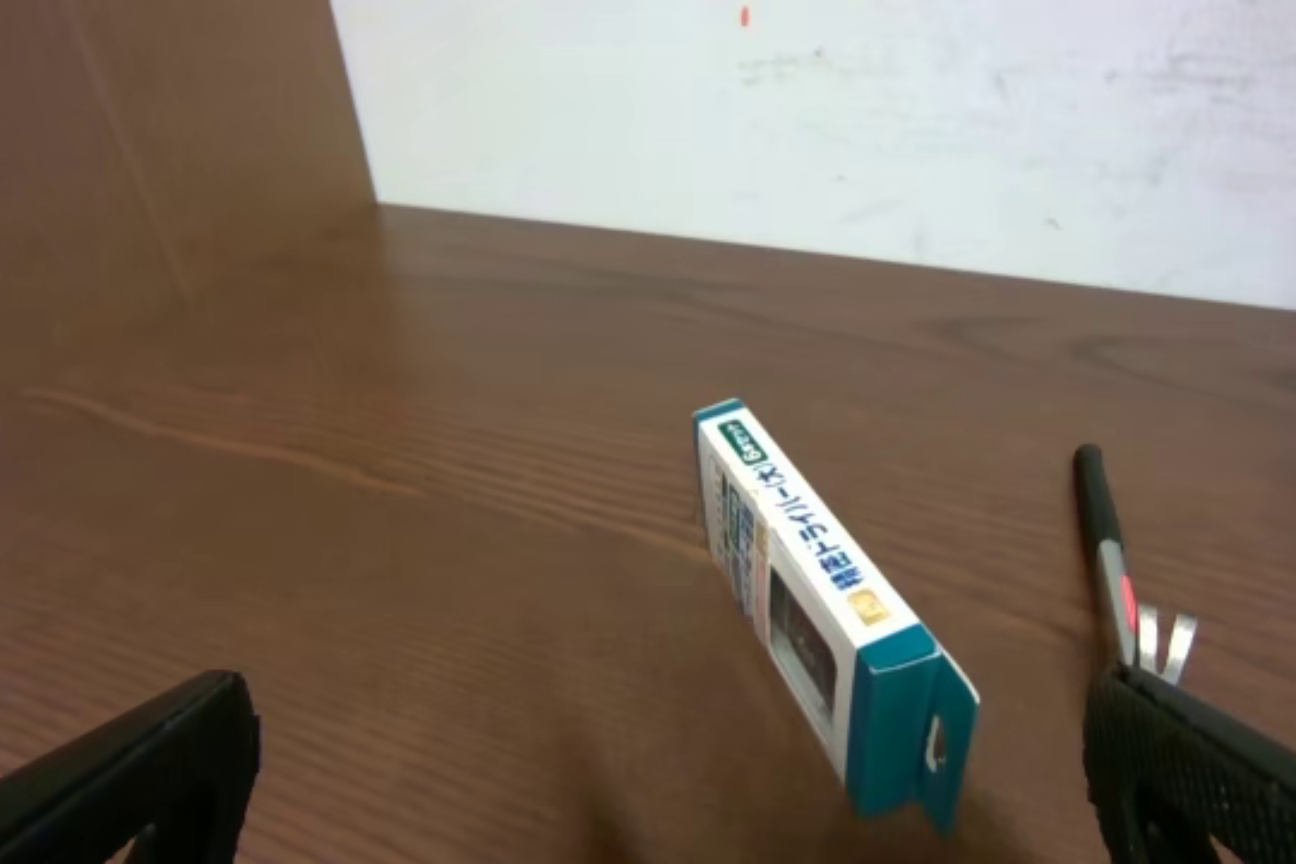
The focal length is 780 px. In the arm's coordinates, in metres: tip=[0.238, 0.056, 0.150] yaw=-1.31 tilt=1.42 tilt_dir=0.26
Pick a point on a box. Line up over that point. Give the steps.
Box: pixel (882, 692)
Spot straight below the gripper: below the image
Gap right in the image ≈ 0.049 m
Gap up in the image ≈ 0.073 m
Image right, in the arm's axes = (cos(yaw), sin(yaw)) = (cos(-1.31), sin(-1.31)) = (0.258, -0.966)
Image up, in the arm's axes = (-sin(yaw), cos(yaw)) = (0.966, 0.258)
Move = gap right × image right + gap up × image up = 0.049 × (0.258, -0.966) + 0.073 × (0.966, 0.258) = (0.083, -0.029) m
New position = tip + move = (0.238, 0.056) + (0.083, -0.029) = (0.321, 0.027) m
Length of the move = √(0.083² + (-0.029)²) = 0.088 m
Lined up before the move (within 0.02 m)? 0.088 ≥ 0.02, so no
